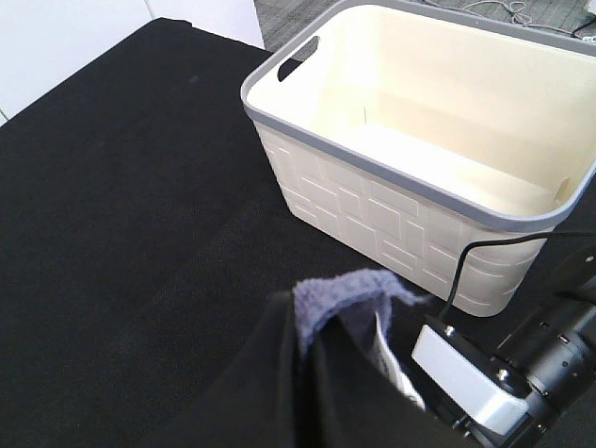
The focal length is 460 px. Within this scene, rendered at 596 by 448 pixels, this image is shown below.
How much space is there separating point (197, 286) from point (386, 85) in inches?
14.03

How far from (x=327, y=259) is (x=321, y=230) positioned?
0.04 metres

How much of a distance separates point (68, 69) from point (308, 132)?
0.67 metres

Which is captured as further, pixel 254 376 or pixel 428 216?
pixel 428 216

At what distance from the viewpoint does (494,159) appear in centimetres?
57.8

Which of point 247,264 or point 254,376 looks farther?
point 247,264

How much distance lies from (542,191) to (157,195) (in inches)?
19.71

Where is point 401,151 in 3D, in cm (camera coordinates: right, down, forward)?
(14.1, -9.9, 63.0)

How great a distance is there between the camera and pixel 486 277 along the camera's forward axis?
420 mm

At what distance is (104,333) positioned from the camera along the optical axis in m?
0.55

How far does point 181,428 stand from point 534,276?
51.3 centimetres

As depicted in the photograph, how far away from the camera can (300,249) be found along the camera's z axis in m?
0.57

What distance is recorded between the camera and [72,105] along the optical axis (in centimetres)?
82.8

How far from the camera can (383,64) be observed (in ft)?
1.96

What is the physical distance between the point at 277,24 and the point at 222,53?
1.49 metres

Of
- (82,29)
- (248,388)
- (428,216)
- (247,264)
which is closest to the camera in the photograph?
(248,388)

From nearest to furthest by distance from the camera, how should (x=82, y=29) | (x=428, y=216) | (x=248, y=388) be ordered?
1. (x=248, y=388)
2. (x=428, y=216)
3. (x=82, y=29)

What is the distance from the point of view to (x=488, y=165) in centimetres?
58.9

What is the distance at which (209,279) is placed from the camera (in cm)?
56.5

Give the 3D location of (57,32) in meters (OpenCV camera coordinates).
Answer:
(-0.439, -0.350, 0.840)

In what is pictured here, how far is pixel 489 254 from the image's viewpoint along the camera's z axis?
39.0 cm

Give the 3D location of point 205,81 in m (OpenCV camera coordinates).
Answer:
(-0.161, -0.248, 0.800)

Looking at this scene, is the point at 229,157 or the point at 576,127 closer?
the point at 576,127
